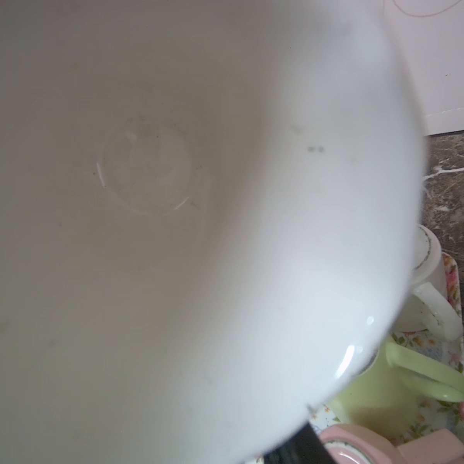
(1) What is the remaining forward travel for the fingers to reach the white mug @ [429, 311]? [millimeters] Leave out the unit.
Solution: 109
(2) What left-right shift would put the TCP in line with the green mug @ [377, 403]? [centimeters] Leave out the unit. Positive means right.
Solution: 12.1
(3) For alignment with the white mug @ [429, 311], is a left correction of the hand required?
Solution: no
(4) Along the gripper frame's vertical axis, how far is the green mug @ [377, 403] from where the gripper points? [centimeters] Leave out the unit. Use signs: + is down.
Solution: 10.7
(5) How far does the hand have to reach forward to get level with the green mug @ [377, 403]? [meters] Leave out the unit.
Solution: 0.058
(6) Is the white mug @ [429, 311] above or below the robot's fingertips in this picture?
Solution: above
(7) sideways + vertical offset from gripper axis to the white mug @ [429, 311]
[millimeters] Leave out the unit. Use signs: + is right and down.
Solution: (182, 69)
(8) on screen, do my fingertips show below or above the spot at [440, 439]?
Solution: above
